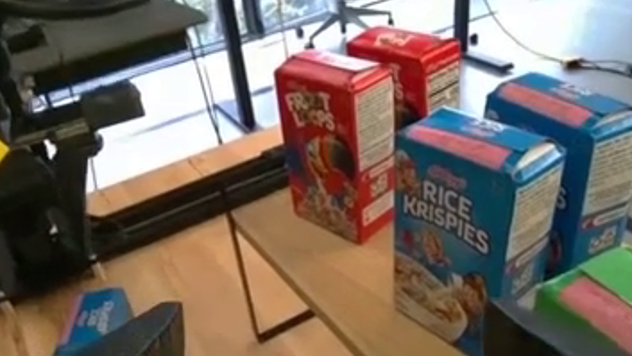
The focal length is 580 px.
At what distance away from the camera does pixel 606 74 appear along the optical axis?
3.055 meters

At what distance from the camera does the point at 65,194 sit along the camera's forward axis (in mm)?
345

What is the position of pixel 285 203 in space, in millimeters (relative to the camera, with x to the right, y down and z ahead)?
(-26, 22, 487)

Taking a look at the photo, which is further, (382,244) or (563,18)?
(563,18)

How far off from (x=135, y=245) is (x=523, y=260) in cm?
53.7

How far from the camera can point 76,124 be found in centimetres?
33.2

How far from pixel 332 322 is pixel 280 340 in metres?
0.204

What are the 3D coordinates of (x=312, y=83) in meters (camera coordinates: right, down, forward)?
(-0.003, -0.062, 0.389)

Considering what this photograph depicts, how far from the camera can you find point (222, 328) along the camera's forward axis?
574mm

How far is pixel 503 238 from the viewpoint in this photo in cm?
27.5

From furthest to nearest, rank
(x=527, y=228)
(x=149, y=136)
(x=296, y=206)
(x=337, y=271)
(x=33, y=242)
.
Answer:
(x=149, y=136) > (x=33, y=242) > (x=296, y=206) > (x=337, y=271) > (x=527, y=228)

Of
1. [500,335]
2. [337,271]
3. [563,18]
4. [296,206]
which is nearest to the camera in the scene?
[500,335]

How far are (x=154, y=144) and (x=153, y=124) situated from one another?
9.63 inches

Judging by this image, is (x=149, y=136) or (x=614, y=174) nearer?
(x=614, y=174)

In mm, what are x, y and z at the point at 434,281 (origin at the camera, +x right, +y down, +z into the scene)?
(65, 58, 324)

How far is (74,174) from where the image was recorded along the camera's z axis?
0.339 m

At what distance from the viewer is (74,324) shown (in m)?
0.415

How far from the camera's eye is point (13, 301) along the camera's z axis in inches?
25.40

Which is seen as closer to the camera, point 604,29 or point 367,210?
point 367,210

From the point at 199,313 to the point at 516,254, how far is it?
1.298 ft

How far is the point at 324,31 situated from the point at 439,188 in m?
3.366

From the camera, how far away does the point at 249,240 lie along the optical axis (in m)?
0.456

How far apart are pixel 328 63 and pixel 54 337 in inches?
16.63
